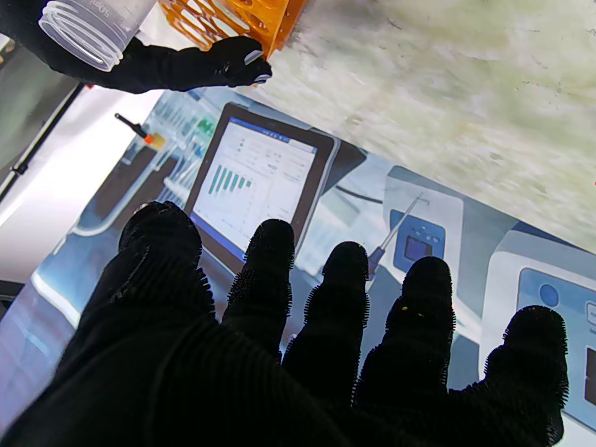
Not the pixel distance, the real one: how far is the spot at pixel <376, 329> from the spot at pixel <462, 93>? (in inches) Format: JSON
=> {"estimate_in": 17.1}
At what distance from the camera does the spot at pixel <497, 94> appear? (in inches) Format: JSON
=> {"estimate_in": 8.2}
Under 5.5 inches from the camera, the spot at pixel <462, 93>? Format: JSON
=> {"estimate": false}
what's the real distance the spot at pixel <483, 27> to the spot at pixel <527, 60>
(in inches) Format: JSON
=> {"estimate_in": 1.1}
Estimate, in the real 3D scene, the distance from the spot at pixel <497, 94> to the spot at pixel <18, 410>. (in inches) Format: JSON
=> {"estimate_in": 51.0}
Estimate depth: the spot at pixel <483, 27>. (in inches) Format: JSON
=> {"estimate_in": 6.6}
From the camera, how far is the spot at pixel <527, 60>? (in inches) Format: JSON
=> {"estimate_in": 6.6}
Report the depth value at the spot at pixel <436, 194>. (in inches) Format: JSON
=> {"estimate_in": 23.3}
